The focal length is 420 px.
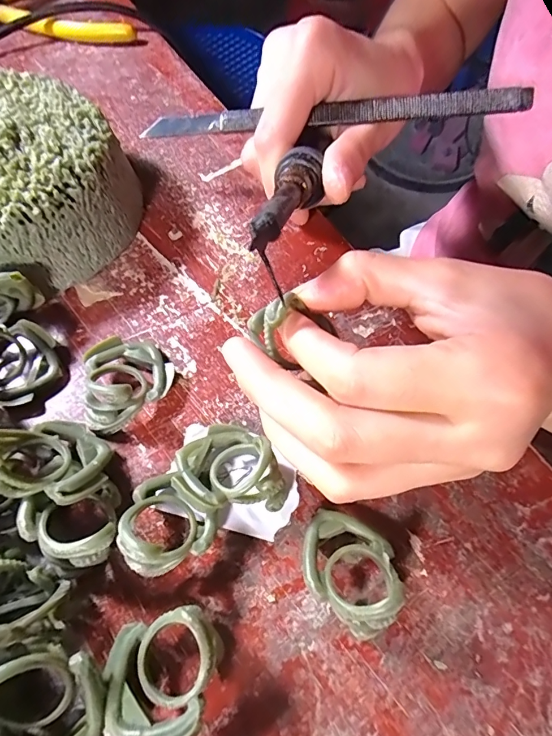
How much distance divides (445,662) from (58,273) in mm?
207

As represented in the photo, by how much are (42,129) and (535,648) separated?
0.875 feet

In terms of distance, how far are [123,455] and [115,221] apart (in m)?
0.107

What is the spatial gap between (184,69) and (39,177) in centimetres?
16.4

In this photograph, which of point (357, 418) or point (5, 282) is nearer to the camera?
point (357, 418)

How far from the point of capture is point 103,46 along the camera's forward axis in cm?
28.0

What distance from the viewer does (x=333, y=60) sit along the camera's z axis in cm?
17.2

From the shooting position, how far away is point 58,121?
183 millimetres

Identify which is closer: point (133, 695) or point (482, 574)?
point (133, 695)

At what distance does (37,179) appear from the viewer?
16.5 cm

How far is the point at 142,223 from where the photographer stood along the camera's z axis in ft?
0.701

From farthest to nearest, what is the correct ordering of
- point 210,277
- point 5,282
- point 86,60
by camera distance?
point 86,60, point 210,277, point 5,282

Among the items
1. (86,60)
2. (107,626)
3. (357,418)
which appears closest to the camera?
(357,418)

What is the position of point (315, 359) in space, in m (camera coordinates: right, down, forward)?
(0.012, -0.002, 0.125)

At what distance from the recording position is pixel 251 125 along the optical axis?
189 millimetres

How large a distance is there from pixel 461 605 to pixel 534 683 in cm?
2.8

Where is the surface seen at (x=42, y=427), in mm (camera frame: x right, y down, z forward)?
(-84, 21, 152)

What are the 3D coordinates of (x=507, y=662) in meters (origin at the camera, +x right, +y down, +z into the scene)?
(0.073, 0.093, 0.133)

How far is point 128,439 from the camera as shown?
0.165m

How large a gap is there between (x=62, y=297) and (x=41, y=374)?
4.2 cm

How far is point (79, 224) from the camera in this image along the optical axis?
0.179 metres

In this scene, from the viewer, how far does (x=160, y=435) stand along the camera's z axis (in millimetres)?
166
